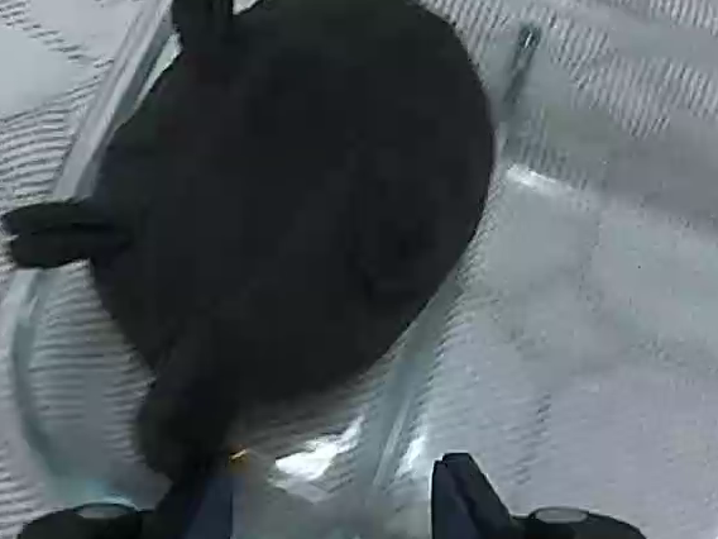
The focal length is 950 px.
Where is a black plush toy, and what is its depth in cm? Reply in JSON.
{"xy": [295, 185], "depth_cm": 16.2}
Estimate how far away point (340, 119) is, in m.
0.164
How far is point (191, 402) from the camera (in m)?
0.153
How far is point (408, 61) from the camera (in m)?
0.169
